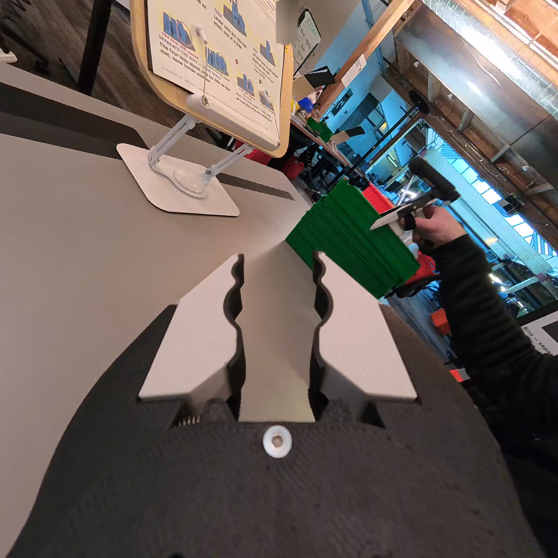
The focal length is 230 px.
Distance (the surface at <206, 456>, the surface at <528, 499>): 18.2 inches
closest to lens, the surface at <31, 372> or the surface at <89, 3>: the surface at <31, 372>
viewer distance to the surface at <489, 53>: 110.7 inches
